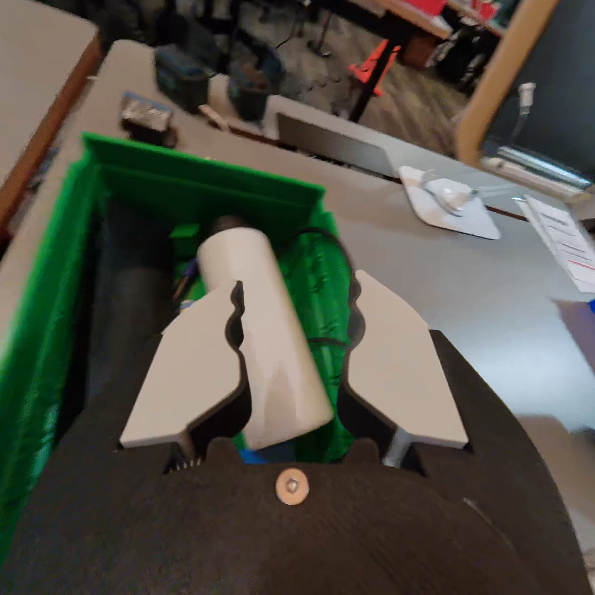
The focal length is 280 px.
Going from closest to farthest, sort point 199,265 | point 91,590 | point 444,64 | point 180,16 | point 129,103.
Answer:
point 91,590 < point 199,265 < point 129,103 < point 180,16 < point 444,64

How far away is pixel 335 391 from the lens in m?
0.23

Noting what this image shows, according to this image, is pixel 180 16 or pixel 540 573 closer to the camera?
pixel 540 573

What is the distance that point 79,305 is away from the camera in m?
0.20

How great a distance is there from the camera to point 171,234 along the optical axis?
0.28 m

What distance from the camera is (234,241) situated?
25.4 centimetres

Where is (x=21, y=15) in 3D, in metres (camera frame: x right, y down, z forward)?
(-0.398, -0.407, 0.398)

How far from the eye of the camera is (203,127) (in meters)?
0.43

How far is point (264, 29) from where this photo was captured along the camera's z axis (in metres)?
2.53

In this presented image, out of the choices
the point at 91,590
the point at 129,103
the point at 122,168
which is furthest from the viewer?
the point at 129,103

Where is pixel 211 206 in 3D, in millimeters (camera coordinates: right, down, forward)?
(-89, -94, 283)

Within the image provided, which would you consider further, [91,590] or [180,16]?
[180,16]

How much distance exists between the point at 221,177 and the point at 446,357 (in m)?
0.25

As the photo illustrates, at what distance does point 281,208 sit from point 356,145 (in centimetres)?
38.3

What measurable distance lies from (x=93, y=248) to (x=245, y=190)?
0.467 ft

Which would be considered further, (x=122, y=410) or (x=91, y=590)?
(x=122, y=410)

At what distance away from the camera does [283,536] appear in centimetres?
4.4

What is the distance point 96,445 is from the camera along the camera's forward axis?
60 millimetres

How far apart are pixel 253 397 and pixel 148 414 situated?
5.47 inches

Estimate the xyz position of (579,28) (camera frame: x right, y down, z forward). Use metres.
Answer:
(0.341, -0.325, 0.334)

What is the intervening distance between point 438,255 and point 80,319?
50.9 cm

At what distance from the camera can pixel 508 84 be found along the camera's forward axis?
1.152 feet

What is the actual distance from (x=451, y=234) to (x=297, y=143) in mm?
340
